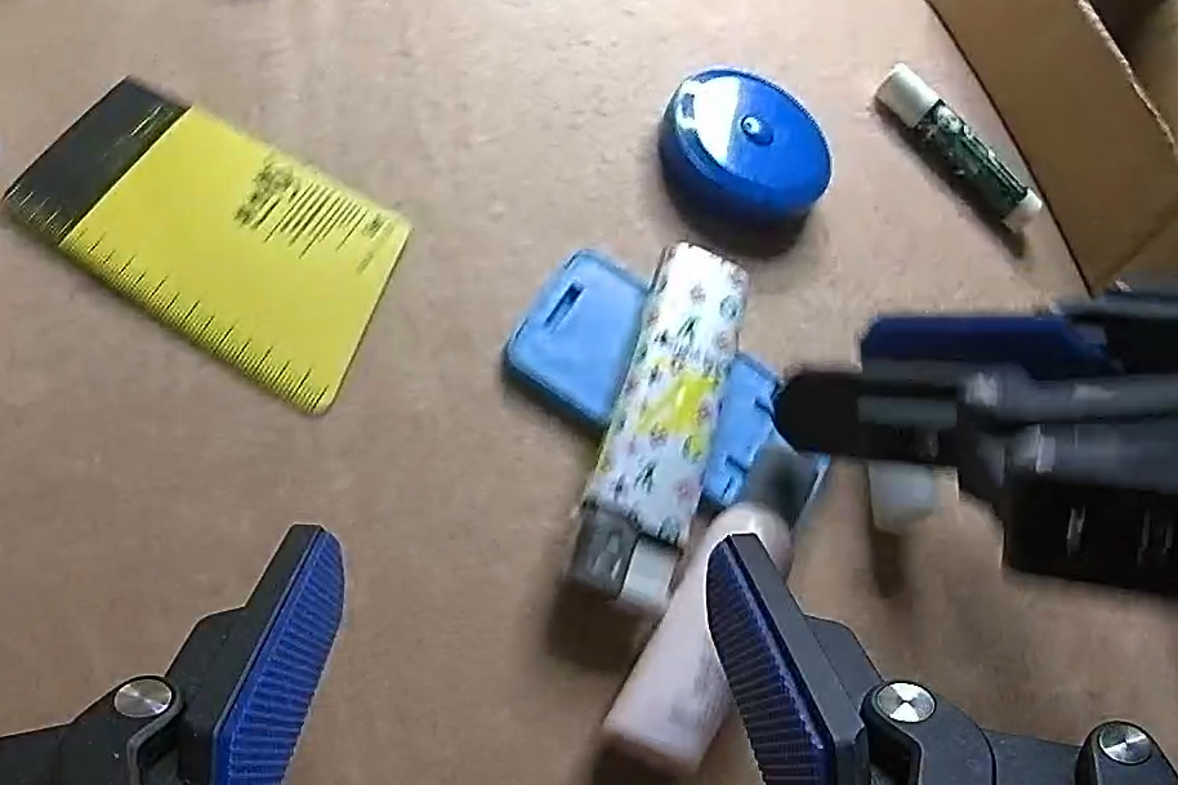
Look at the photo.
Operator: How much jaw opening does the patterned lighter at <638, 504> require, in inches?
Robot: 0.8 in
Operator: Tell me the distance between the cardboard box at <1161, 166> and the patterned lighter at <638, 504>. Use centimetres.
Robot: 21.4 cm
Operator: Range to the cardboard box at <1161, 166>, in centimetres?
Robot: 19.6 cm
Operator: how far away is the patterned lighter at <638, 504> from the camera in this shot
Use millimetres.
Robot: 152 mm
